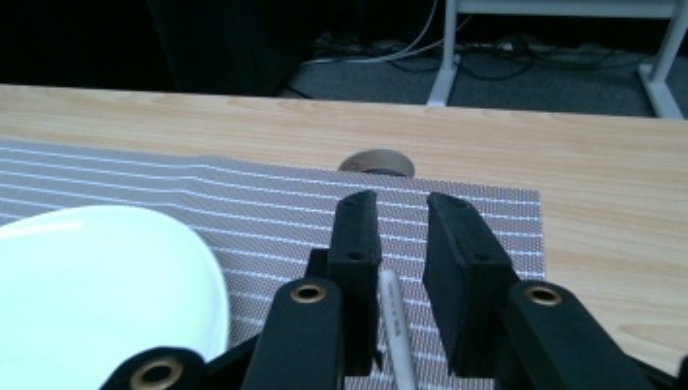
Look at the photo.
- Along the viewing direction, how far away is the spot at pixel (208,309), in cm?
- Somewhere near 18.9 cm.
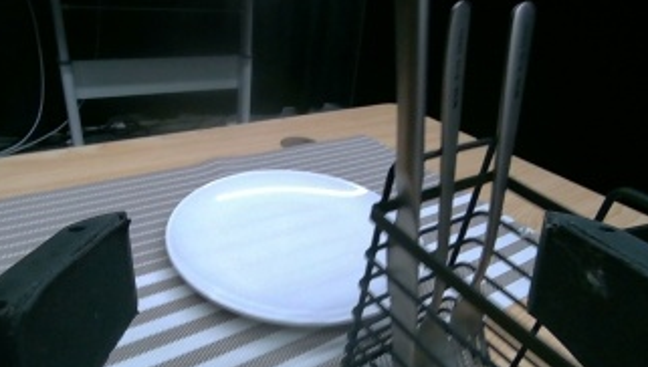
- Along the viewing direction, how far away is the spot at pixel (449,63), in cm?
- Somewhere near 17.4 cm.
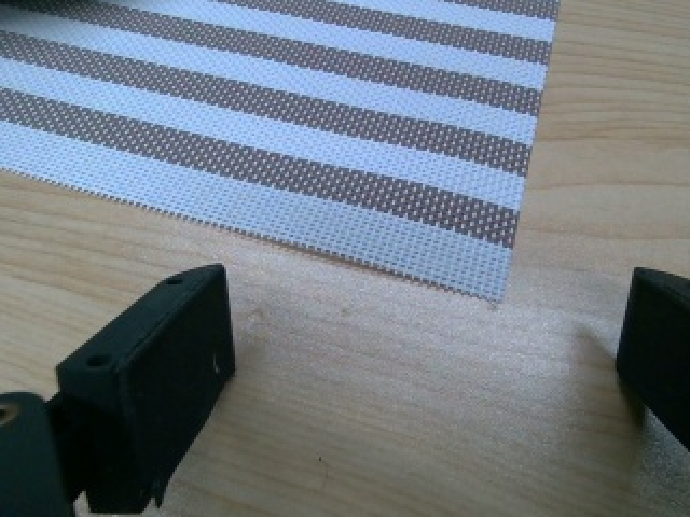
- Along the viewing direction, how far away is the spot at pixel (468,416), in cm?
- Somewhere near 9.3 cm.
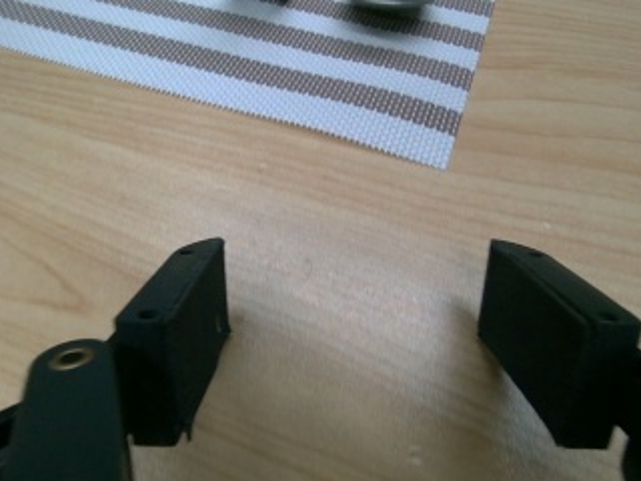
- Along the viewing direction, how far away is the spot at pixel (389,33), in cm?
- Somewhere near 16.5 cm.
